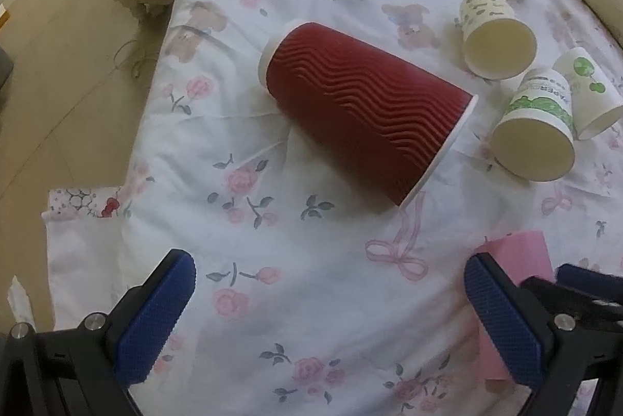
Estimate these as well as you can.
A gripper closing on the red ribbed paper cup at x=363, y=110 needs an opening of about 6.9 cm.
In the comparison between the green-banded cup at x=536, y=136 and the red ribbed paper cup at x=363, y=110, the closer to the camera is the red ribbed paper cup.
